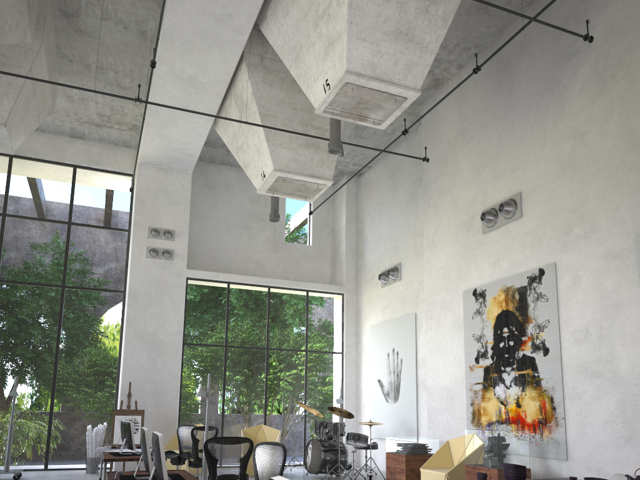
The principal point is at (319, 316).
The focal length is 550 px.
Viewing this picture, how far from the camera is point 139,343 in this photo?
44.8ft

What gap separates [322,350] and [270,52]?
28967 millimetres

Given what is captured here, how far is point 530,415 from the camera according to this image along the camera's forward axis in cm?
883

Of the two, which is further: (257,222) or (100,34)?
(257,222)

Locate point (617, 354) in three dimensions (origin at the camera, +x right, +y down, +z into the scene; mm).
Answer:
(4043, 513, 7468)

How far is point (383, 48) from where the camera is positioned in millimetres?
7332

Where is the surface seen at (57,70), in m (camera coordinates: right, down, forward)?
(-5.41, -5.06, 11.30)

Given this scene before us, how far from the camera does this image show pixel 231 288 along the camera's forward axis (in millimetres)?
33032

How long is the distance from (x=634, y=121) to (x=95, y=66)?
10.2m

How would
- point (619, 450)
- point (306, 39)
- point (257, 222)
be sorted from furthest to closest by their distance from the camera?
point (257, 222) → point (306, 39) → point (619, 450)

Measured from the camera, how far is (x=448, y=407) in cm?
1093

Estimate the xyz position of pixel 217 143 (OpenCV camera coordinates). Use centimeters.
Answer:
(-275, -465, 1478)

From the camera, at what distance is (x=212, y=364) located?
92.8 ft

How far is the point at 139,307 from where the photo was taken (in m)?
13.8

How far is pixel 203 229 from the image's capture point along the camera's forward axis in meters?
15.5

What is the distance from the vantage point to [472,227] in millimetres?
10668

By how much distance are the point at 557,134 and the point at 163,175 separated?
32.3 ft

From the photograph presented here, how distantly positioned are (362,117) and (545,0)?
4.02 meters

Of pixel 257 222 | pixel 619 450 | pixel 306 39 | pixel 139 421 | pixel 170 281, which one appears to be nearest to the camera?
pixel 619 450

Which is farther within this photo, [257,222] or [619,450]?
[257,222]

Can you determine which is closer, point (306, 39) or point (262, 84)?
point (306, 39)

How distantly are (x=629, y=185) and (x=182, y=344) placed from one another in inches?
414

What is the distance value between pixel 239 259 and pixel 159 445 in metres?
11.6
